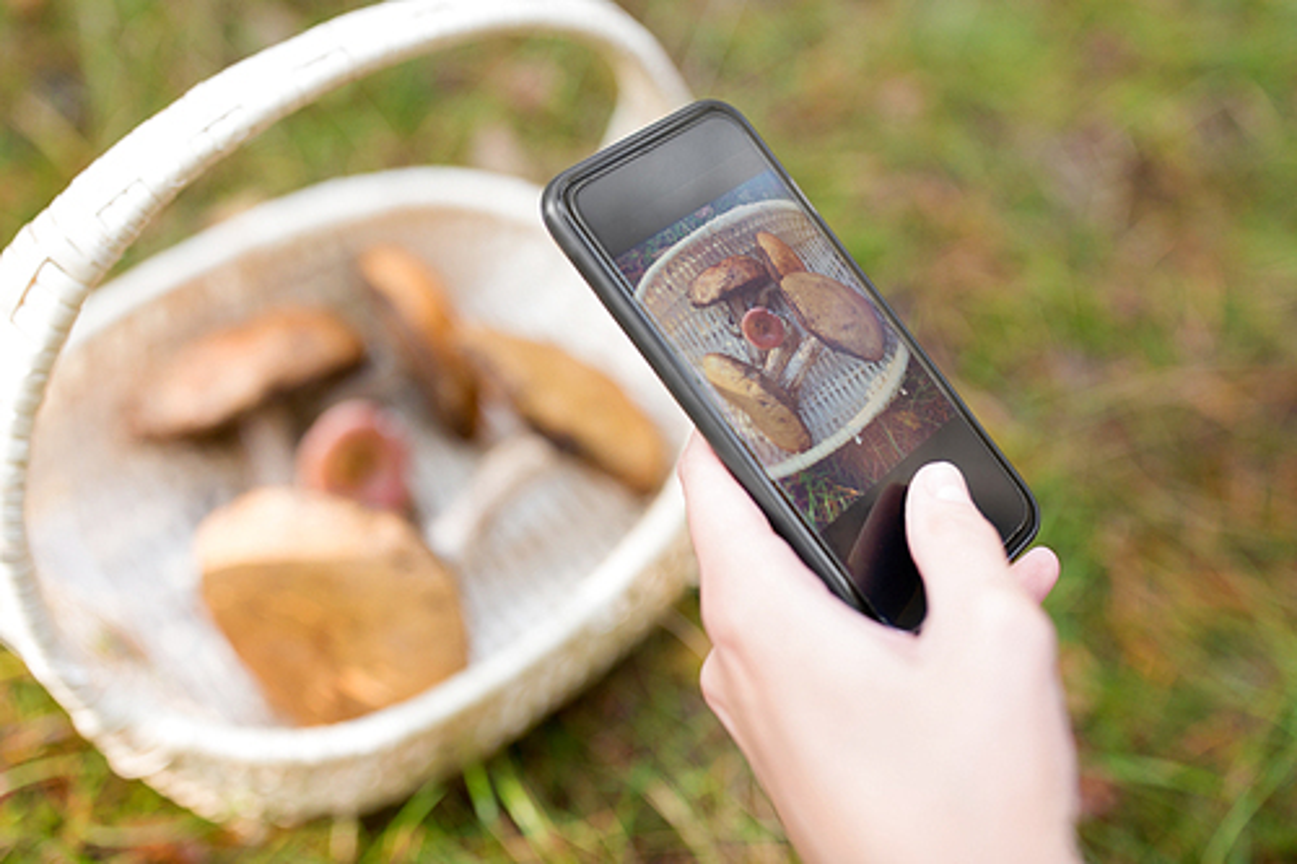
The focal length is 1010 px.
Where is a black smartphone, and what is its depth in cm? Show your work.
Position in the image: (776, 346)
Edge pixels: (616, 144), (1010, 553)
Apparent size = √((1010 - 616)² + (553 - 144)²) = 568 px
Physical size ≈ 14.9 cm
Depth = focal length × physical size / apparent size = 1010 × 14.9 / 568 = 26.5 cm
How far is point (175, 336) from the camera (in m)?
0.42
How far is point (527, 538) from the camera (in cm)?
45.5
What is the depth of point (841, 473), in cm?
26.3
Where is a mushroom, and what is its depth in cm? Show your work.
Position in the image: (330, 603)
Edge pixels: (201, 528), (452, 673)
Apparent size = √((452 - 201)² + (673 - 528)²) = 290 px
Physical size ≈ 10.1 cm
Depth = focal length × physical size / apparent size = 1010 × 10.1 / 290 = 35.2 cm
